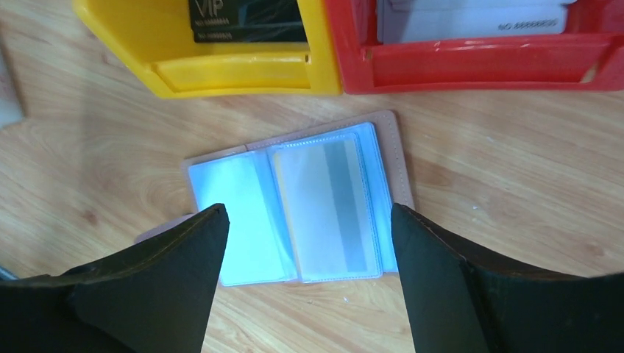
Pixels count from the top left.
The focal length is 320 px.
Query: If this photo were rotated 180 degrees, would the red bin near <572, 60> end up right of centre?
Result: No
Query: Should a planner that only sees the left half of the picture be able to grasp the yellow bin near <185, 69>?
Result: Yes
